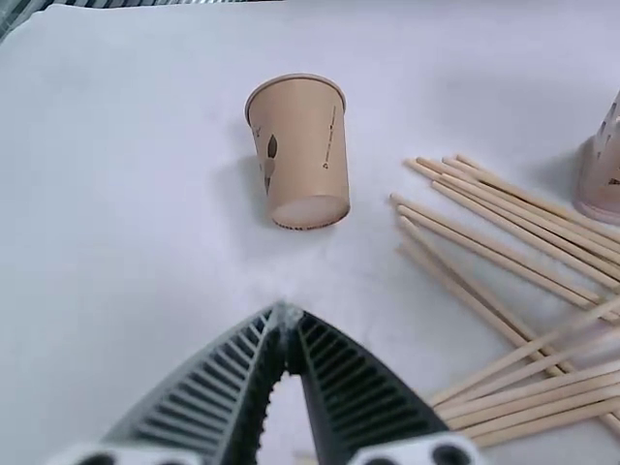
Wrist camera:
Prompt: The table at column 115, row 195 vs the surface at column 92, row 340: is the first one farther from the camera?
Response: yep

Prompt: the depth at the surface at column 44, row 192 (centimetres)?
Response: 36.6 centimetres

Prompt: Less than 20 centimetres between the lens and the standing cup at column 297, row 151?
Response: nope

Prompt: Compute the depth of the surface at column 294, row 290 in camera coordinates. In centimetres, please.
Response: 28.5 centimetres

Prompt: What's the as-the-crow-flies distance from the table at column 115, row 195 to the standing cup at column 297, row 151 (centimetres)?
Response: 17.1 centimetres

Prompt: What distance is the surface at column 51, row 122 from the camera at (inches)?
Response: 16.1 inches

